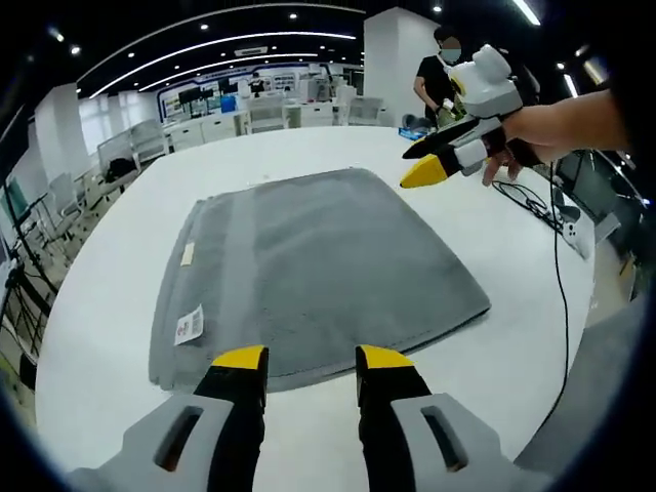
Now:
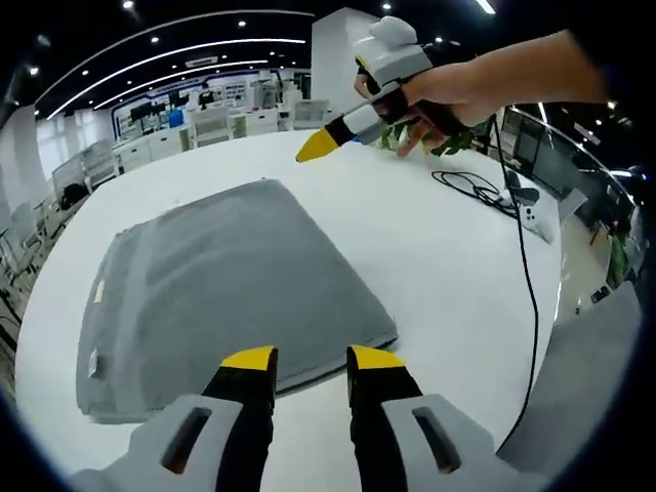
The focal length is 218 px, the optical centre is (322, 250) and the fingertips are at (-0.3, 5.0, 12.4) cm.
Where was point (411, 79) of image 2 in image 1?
[508, 116]
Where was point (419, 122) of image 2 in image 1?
[502, 152]
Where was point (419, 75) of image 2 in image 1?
[515, 114]
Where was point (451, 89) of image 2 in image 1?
[540, 132]
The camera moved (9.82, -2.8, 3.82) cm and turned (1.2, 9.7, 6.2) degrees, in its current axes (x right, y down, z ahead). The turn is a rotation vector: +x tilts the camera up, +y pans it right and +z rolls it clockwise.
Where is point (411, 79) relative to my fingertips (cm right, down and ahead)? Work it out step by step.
In image 1: (508, 116)
Lens distortion: too large to triangulate
Depth ≈ 14.9 cm
Right of the camera ≈ 8.7 cm
Down from the camera ≈ -16.7 cm
Offset = (right, down, depth) − fingertips = (8.7, -16.7, 14.9) − (-0.3, 5.0, 12.4) = (9.0, -21.7, 2.5) cm
Between the fingers? no
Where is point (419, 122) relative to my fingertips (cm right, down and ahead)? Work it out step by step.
In image 1: (502, 152)
Lens distortion: too large to triangulate
Depth ≈ 20.9 cm
Right of the camera ≈ 11.7 cm
Down from the camera ≈ -15.4 cm
Offset = (right, down, depth) − fingertips = (11.7, -15.4, 20.9) − (-0.3, 5.0, 12.4) = (12.0, -20.4, 8.5) cm
Between the fingers? no
